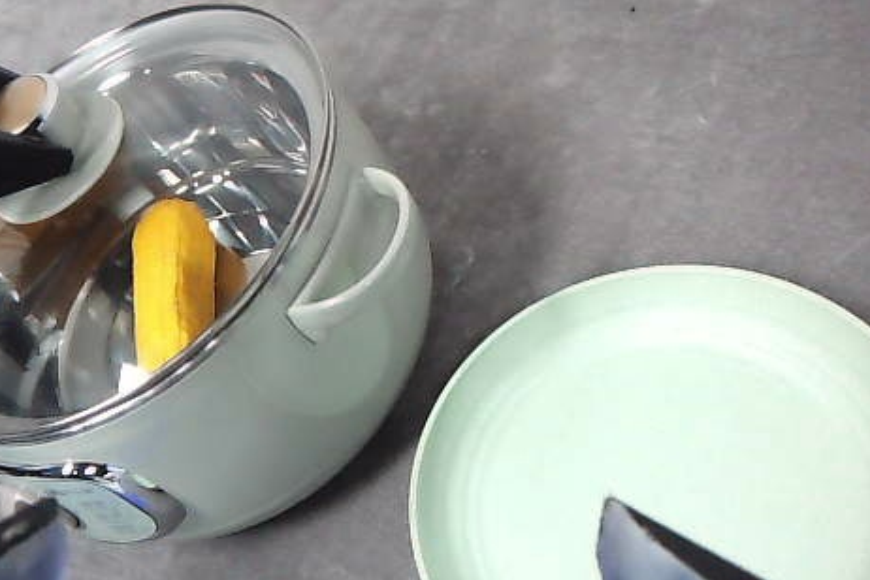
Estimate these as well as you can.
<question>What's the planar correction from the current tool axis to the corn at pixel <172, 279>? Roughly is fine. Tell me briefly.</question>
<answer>It's 0.08 m to the left and 0.04 m down.</answer>
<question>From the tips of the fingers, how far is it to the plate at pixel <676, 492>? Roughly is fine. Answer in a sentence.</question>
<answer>From the fingertips, the distance to the plate at pixel <676, 492> comes to 0.26 m.</answer>
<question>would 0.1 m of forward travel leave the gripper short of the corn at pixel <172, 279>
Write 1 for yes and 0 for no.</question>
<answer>1</answer>
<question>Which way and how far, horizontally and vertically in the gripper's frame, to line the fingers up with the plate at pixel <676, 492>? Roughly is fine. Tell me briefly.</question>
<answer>Go 0.14 m to the right and 0.11 m down.</answer>
